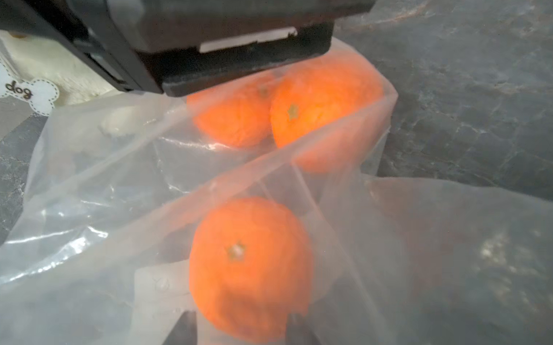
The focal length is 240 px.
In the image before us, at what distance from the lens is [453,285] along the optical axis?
0.14 meters

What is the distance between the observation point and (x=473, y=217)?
0.528ft

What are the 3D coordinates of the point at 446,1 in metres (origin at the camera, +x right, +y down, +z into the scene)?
(0.155, -0.148, 0.257)

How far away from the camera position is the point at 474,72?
212mm

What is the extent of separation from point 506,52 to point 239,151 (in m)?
0.22

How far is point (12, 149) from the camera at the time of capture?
284mm

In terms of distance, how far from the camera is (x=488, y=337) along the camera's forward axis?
0.13m

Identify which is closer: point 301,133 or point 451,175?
point 301,133

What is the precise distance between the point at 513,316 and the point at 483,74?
159 mm

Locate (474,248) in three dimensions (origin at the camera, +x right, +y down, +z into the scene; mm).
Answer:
(110, 41, 153)

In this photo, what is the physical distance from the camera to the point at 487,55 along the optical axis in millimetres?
218

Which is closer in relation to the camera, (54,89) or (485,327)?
(485,327)

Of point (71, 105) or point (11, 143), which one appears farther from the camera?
point (11, 143)

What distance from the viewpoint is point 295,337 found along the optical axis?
0.08m

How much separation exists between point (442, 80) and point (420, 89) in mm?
17

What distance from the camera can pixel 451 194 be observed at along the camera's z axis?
16.9cm

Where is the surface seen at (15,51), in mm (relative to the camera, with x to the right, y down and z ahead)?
(-212, -92, 174)

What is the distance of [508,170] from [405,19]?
0.523ft

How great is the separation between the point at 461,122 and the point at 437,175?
4.6 cm

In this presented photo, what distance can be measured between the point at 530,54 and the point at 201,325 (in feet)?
0.98

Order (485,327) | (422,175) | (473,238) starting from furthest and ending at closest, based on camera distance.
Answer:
(422,175) → (473,238) → (485,327)

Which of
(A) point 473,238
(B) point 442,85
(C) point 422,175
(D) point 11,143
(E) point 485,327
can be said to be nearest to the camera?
(E) point 485,327

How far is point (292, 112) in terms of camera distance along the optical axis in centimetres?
14.6
